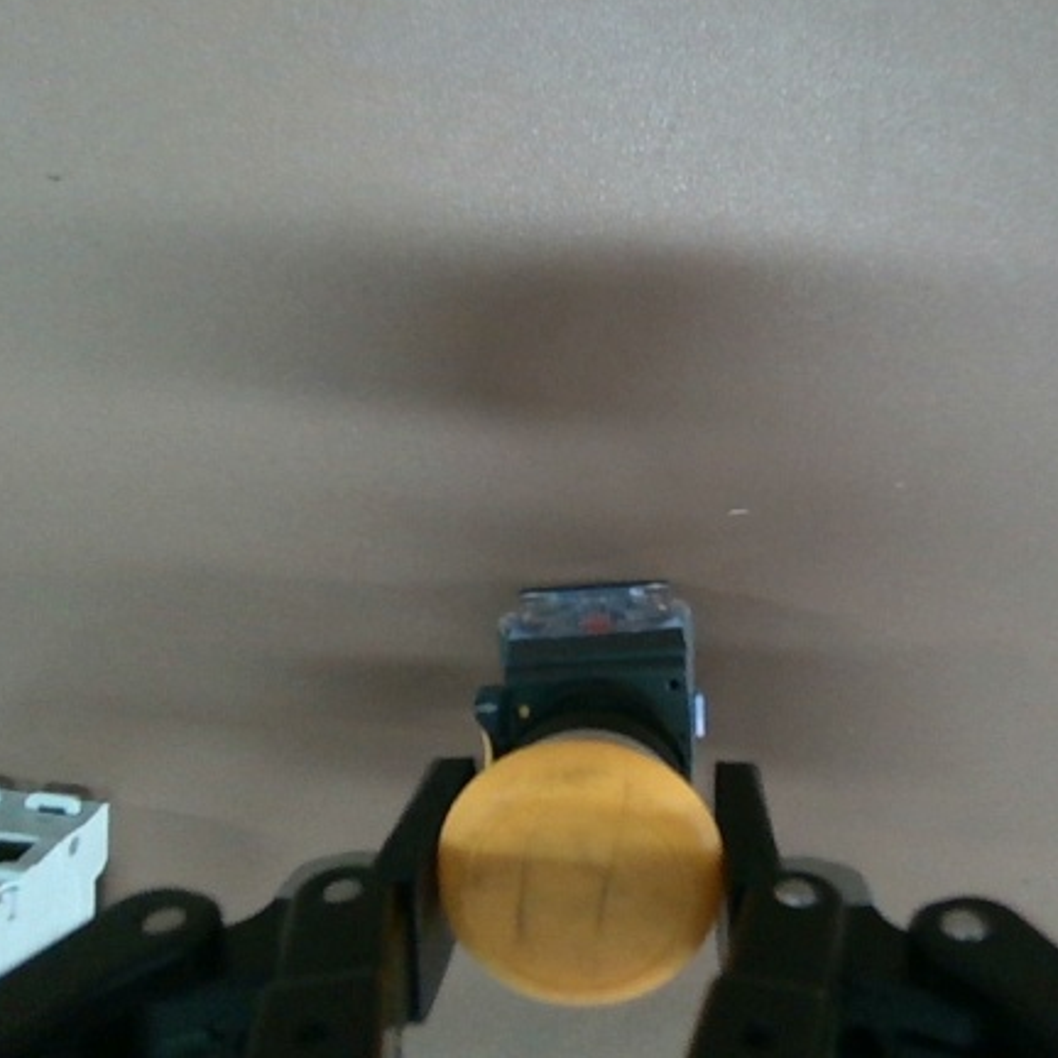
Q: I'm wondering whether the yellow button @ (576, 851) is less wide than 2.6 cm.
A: no
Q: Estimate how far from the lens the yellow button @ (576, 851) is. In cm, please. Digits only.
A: 12.2
